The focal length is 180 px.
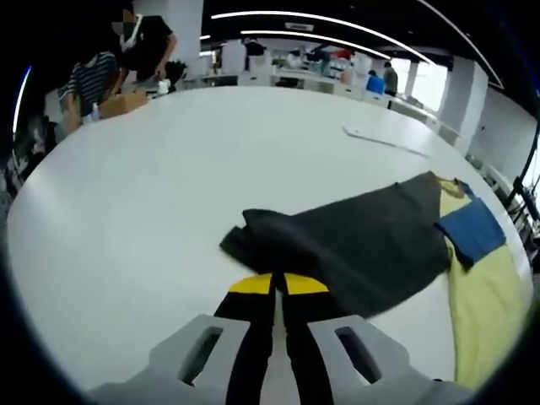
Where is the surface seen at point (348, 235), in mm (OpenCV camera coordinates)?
(67, 35, 159)

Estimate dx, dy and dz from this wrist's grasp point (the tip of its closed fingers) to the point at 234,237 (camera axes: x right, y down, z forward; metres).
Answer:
(-0.033, -0.019, 0.020)

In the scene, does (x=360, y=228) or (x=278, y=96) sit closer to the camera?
(x=360, y=228)

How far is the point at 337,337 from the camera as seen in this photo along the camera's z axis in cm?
5.0

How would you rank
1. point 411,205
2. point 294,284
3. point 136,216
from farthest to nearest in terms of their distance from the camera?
1. point 411,205
2. point 136,216
3. point 294,284

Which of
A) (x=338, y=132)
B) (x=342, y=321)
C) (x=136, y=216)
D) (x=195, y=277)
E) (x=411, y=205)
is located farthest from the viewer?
(x=338, y=132)

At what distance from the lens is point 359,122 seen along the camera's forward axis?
44.2 centimetres

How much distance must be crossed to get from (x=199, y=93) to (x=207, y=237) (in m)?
0.831

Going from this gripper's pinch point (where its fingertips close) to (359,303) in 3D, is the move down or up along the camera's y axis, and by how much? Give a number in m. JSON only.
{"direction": "down", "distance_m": 0.028}

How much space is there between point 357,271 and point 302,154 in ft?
0.641

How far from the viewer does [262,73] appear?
5.928 ft

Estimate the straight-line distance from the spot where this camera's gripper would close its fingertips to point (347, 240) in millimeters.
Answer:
75

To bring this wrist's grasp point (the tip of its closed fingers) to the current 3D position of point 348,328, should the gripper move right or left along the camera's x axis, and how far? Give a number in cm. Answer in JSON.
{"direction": "right", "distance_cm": 3.2}

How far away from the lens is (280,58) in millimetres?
4191

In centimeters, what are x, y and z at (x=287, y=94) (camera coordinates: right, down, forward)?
(4.1, -44.6, 66.4)

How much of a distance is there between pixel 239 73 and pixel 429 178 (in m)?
2.277

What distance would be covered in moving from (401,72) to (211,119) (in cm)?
607.6

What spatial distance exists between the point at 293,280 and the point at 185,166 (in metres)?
0.223

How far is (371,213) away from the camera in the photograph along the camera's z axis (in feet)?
0.604

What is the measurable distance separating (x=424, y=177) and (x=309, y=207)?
0.255 m

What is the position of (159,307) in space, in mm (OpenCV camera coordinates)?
(-90, 82, 96)

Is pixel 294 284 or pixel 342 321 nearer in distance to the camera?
pixel 342 321

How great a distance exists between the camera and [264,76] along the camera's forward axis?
183.0 cm

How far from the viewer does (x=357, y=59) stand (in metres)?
3.709

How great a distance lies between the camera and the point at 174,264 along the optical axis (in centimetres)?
12.7

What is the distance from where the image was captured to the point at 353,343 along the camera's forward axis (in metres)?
0.047

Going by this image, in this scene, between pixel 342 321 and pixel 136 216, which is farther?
pixel 136 216
